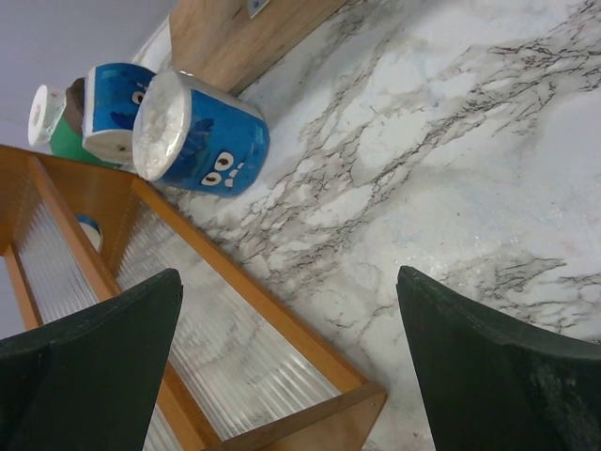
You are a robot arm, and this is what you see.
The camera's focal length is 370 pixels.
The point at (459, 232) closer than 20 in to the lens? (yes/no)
Yes.
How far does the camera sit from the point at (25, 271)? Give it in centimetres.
Its depth is about 44.0 cm.
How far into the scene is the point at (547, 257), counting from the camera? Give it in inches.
8.8 in, roughly.
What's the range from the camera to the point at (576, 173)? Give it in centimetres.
The camera is 21.9 cm from the point at (576, 173).
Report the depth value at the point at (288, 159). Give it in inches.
Depth: 15.0 in.
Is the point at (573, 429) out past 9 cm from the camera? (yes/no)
No.
